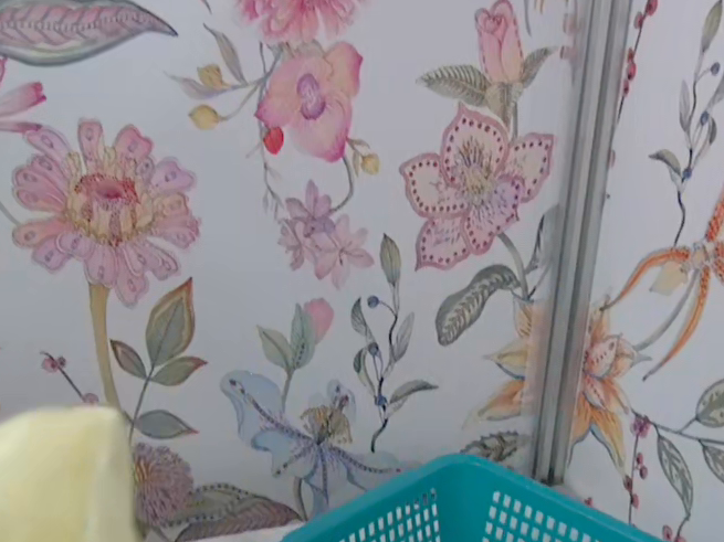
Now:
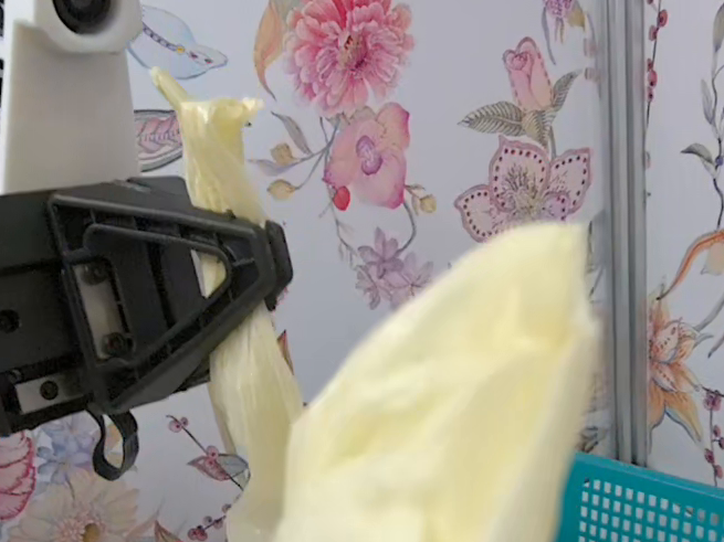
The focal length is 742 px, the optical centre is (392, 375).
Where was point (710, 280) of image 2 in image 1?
[657, 300]
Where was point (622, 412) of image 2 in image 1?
[546, 422]
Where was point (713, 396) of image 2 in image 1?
[642, 422]
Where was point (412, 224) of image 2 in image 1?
[350, 183]
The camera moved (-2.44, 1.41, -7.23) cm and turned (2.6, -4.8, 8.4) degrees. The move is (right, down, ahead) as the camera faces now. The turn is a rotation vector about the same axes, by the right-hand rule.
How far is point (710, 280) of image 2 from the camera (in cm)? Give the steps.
In image 1: (657, 300)
Lens distortion: small
Corrected for the turn = (657, 300) rotated by (-2.6, 4.8, -8.4) degrees = (716, 288)
Shift in y = 288 − 280 = 8 px, too small to triangulate
Depth by eye ≈ 76.9 cm
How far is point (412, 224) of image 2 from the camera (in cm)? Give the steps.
In image 1: (350, 183)
Lens distortion: small, but non-square pixels can throw off triangulation
Depth by eye ≈ 79.2 cm
